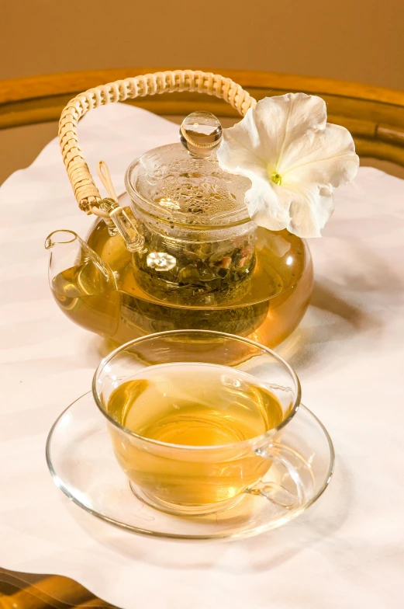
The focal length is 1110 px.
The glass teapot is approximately 18 cm in width.
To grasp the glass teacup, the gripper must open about 9 cm.
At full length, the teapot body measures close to 15 cm.
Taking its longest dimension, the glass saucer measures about 13 cm.
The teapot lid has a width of 6 cm.
